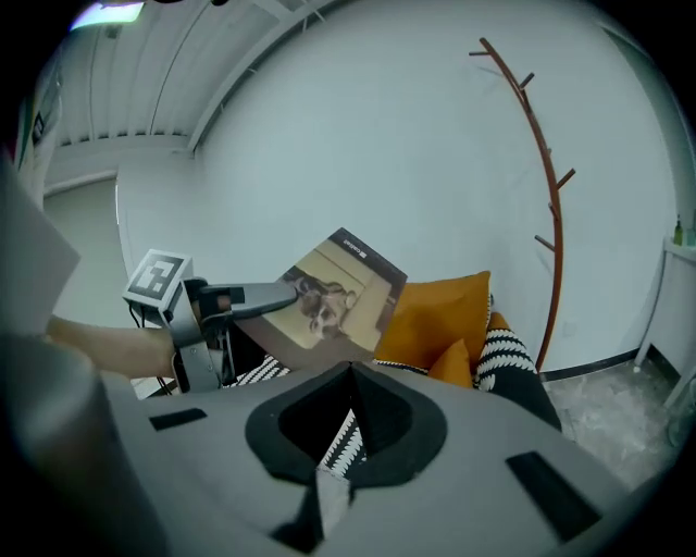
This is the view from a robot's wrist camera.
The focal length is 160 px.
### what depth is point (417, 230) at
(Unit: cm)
~67.6 cm

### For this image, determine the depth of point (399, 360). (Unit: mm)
~623 mm

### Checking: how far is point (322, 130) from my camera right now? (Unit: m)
~0.730 m

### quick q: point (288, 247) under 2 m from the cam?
yes

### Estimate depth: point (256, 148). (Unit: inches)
~38.7 in

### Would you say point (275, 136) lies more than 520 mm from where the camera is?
yes

